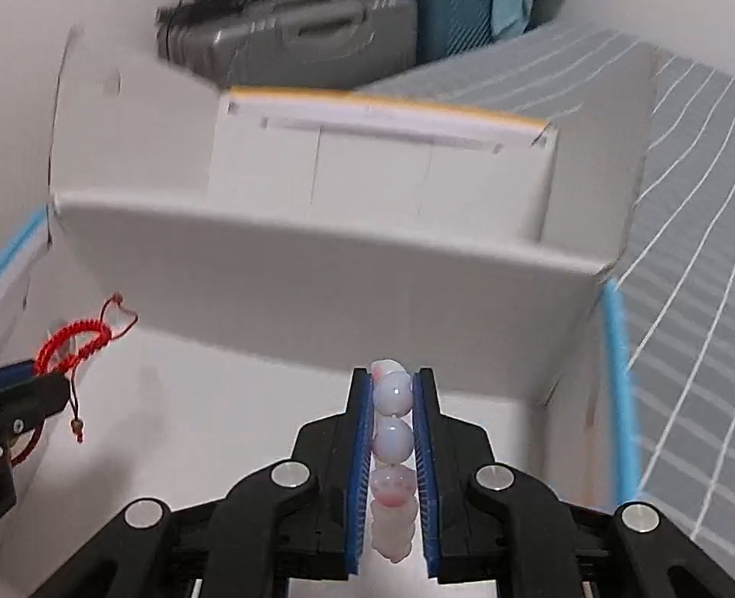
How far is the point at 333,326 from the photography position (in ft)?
0.902

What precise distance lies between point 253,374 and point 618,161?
261 millimetres

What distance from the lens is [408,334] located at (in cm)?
26.5

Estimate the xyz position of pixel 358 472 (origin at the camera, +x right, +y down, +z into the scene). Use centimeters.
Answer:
(-0.2, 3.1, 8.1)

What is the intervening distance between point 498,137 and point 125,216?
32.9 cm

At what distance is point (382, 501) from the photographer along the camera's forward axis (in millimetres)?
112

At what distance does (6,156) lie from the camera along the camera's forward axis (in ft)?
2.083

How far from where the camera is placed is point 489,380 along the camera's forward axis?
0.280 meters

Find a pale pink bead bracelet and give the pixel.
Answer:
[392,436]

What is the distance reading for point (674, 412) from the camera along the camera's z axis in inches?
11.17

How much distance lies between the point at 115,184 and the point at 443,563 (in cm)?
35.1

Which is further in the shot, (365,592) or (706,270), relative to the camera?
(706,270)

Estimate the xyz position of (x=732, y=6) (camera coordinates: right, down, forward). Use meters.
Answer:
(0.825, -0.656, 0.672)

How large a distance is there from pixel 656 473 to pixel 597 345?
136mm

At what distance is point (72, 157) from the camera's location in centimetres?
26.9

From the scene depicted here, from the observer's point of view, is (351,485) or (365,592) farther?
(365,592)

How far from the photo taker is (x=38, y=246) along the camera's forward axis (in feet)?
0.820

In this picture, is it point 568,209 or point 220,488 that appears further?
point 568,209
